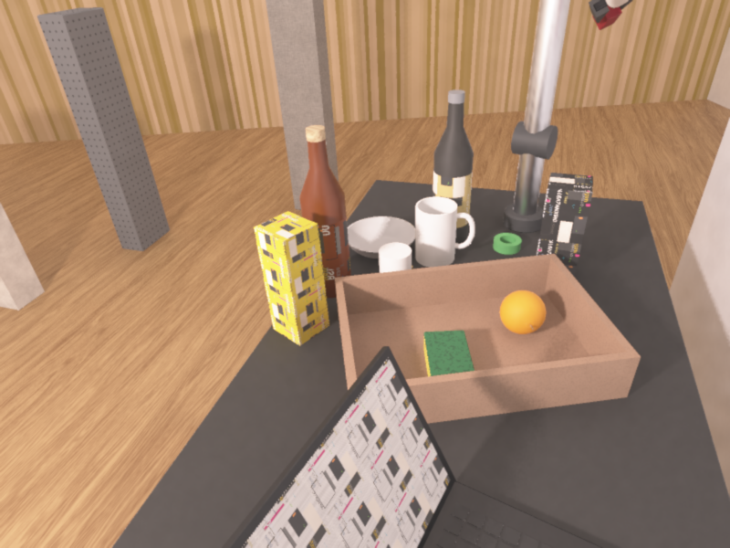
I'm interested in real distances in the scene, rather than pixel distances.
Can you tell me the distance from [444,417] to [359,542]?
0.814 feet

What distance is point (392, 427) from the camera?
0.520 meters

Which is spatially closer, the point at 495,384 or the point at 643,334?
the point at 495,384

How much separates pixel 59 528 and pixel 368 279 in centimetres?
115.2

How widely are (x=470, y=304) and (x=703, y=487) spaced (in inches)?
16.19

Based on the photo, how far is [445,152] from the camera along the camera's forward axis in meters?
0.958

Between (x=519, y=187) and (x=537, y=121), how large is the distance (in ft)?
0.460

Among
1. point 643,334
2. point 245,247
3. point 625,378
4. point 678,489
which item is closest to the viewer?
point 678,489

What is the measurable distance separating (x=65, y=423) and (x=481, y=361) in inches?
57.93

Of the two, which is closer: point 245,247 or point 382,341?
point 382,341

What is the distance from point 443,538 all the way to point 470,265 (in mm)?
444

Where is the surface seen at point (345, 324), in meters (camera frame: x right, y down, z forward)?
(-0.029, 0.074, 0.742)

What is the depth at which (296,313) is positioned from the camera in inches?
30.90

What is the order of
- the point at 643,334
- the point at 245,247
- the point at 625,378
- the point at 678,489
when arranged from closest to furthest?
the point at 678,489, the point at 625,378, the point at 643,334, the point at 245,247

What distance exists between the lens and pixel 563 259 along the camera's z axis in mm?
890

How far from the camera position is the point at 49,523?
1.345 metres

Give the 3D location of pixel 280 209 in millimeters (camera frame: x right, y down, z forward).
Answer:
(-473, -361, 2842)

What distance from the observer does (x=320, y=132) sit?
78.1 centimetres

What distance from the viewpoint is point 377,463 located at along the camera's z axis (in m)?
0.495

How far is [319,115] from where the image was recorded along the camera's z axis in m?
2.477

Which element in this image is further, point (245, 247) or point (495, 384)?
point (245, 247)

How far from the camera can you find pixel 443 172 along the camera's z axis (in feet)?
3.201

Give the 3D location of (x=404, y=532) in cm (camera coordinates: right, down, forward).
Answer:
(4.0, 26.1, 51.1)
